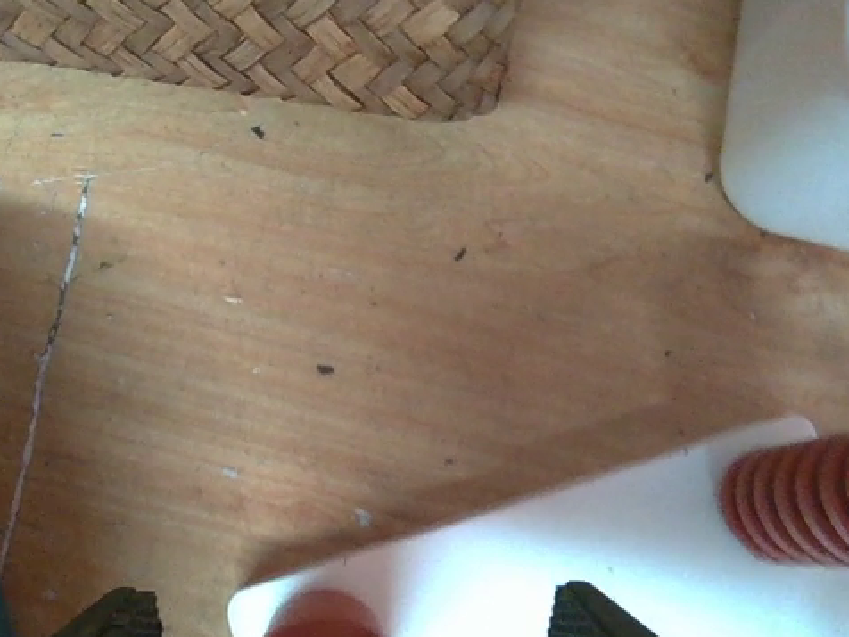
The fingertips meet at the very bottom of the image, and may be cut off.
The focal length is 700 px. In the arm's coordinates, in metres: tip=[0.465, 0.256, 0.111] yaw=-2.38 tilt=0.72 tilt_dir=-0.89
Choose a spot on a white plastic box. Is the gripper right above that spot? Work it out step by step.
White plastic box: pixel (824, 140)
Spot straight below the gripper: (347, 604)
Offset right in the image ≈ 0.116 m
Offset up in the image ≈ 0.103 m
Image right, in the arm's axes = (cos(yaw), sin(yaw)) = (cos(-2.38), sin(-2.38)) = (-0.724, -0.690)
Image up, in the arm's axes = (-sin(yaw), cos(yaw)) = (0.690, -0.724)
Move = offset right × image right + offset up × image up = 0.116 × (-0.724, -0.690) + 0.103 × (0.690, -0.724) = (-0.013, -0.155) m
Target = tip + move = (0.465, 0.256) + (-0.013, -0.155) = (0.452, 0.101) m
Length of the move = √((-0.013)² + (-0.155)²) = 0.156 m
Lined up (within 0.02 m)? 0.156 ≥ 0.02, so no
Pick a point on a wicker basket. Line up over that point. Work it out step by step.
Wicker basket: pixel (352, 33)
Spot straight below the gripper: (347, 604)
Offset right in the image ≈ 0.003 m
Offset up in the image ≈ 0.131 m
Image right, in the arm's axes = (cos(yaw), sin(yaw)) = (cos(-2.38), sin(-2.38)) = (-0.724, -0.690)
Image up, in the arm's axes = (-sin(yaw), cos(yaw)) = (0.690, -0.724)
Move = offset right × image right + offset up × image up = 0.003 × (-0.724, -0.690) + 0.131 × (0.690, -0.724) = (0.088, -0.097) m
Target = tip + move = (0.465, 0.256) + (0.088, -0.097) = (0.553, 0.159) m
Length of the move = √(0.088² + (-0.097)²) = 0.131 m
Lined up already (within 0.02 m)? 0.131 ≥ 0.02, so no
